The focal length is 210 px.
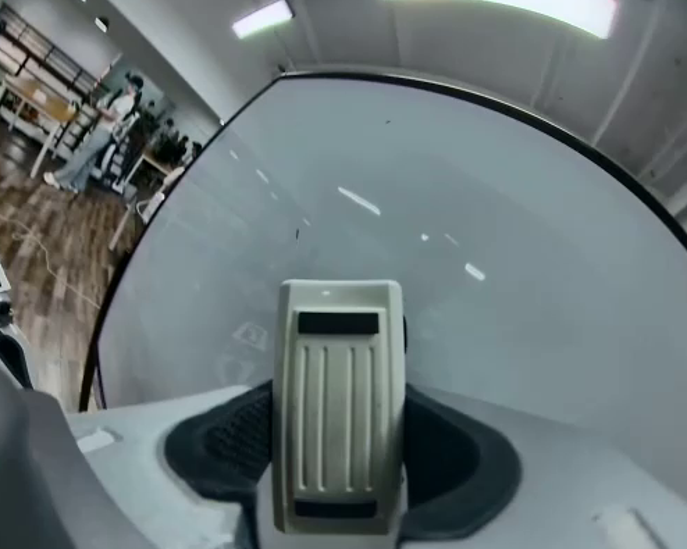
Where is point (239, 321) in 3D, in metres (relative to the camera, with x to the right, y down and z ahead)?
(-0.105, 0.048, 0.197)

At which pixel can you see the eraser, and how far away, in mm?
(342,398), 73 mm

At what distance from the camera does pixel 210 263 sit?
242mm

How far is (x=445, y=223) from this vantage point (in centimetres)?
15.8

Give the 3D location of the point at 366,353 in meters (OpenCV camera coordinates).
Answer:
(0.009, 0.032, 0.081)

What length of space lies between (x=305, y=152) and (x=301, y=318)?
24.0 cm

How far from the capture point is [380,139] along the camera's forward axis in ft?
0.687

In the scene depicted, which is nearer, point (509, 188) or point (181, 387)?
point (509, 188)

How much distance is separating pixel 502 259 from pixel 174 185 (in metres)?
0.602

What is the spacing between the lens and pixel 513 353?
0.373 ft

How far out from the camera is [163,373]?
0.725ft

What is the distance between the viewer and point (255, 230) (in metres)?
0.229

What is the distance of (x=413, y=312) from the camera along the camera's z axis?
0.146 m

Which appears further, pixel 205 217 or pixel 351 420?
pixel 205 217

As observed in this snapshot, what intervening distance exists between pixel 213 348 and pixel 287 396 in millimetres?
175

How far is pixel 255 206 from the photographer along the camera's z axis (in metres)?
0.243

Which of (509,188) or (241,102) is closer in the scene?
(509,188)

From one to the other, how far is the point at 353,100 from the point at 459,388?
35.6cm
